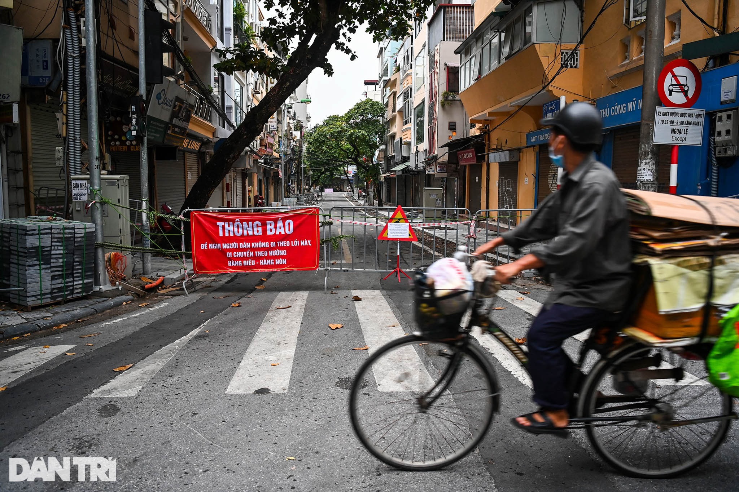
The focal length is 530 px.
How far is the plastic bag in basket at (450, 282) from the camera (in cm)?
293.2
